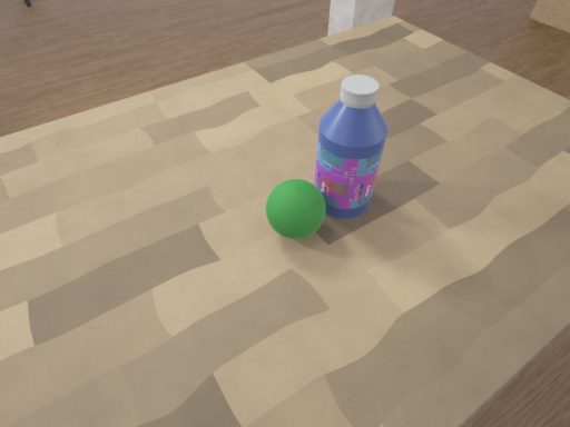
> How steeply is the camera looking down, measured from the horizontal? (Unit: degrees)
49
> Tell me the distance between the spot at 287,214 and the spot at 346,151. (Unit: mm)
74
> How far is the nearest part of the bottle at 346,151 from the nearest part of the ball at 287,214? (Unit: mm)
7
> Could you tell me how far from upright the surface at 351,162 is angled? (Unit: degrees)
0
